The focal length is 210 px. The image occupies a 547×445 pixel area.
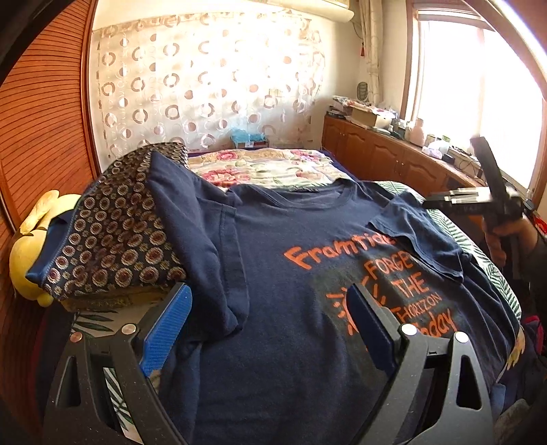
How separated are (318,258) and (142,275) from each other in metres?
0.189

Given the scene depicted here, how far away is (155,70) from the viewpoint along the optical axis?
1226 millimetres

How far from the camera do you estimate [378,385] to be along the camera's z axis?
4.95 inches

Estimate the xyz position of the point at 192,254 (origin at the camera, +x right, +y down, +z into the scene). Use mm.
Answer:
(-63, 20, 169)

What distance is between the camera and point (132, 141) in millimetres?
1524

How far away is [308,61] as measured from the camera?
1552 mm

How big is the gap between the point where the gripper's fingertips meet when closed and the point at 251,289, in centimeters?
8.1

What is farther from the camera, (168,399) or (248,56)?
(248,56)

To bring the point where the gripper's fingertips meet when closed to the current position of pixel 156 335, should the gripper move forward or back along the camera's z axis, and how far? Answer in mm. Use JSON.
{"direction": "back", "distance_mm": 62}

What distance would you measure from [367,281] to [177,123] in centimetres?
194.9

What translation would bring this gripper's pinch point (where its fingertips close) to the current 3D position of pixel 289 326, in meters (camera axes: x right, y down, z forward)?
(0.019, 0.051, 0.046)

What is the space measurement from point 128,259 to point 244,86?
196.9 centimetres

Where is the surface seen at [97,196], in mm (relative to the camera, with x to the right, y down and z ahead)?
(-216, -43, 200)

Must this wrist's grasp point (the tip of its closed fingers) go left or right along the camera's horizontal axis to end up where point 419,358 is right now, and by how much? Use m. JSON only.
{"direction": "right", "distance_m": 0.052}

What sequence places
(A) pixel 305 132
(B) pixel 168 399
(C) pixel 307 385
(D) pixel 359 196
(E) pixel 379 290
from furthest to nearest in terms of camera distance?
1. (A) pixel 305 132
2. (D) pixel 359 196
3. (E) pixel 379 290
4. (C) pixel 307 385
5. (B) pixel 168 399

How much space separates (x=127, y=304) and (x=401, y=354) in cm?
22.0

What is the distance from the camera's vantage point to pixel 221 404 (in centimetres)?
11.4

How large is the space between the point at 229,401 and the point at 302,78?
7.360 ft

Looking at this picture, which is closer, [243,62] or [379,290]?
[379,290]

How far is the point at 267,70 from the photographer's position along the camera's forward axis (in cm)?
153.9

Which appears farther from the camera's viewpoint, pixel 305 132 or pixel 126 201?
pixel 305 132

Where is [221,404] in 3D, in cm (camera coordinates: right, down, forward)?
(-3.5, 12.7, 11.4)

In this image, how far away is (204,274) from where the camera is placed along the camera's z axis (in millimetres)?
164

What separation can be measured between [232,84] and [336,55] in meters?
1.157

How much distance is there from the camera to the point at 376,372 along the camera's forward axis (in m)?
0.136

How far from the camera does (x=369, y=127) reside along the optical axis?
148.9cm

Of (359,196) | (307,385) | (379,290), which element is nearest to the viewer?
(307,385)
